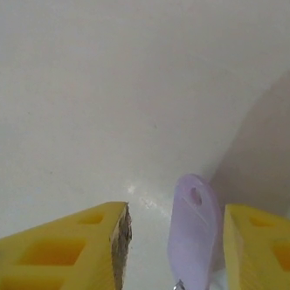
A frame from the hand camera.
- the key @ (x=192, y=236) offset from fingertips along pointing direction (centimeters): 1.4
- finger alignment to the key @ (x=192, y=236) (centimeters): 0.6 to the right, then 2.3 down
